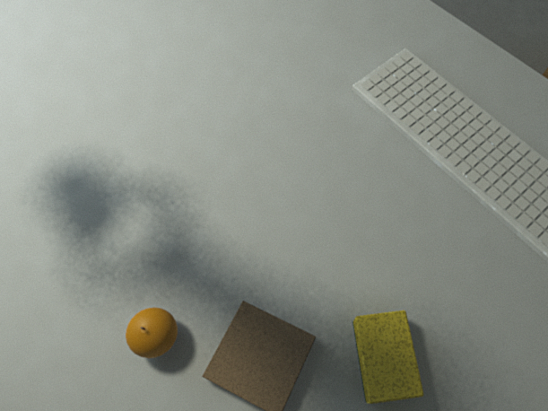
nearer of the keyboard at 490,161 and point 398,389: point 398,389
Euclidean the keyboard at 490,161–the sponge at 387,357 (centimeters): 33.8
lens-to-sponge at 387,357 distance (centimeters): 49.6
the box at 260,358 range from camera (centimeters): 52.1
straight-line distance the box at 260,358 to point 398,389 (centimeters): 16.9
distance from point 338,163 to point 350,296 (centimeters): 20.8
